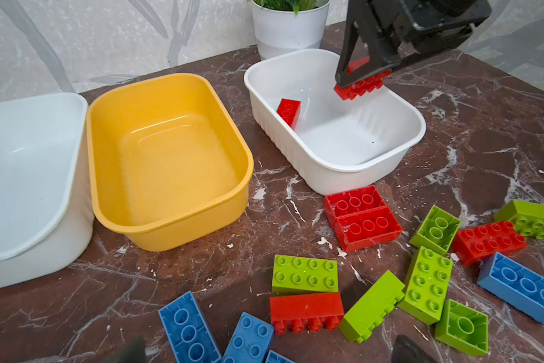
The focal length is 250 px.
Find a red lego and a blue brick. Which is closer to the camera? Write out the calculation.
Red lego: at (297, 311), depth ≈ 21.5 cm
Blue brick: at (507, 279), depth ≈ 23.8 cm
Depths: 21.5 < 23.8
Answer: red lego
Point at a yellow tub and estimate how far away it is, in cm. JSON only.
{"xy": [170, 157], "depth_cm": 35.9}
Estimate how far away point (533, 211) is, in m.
0.27
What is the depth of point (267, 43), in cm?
41.2
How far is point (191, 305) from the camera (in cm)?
23.9
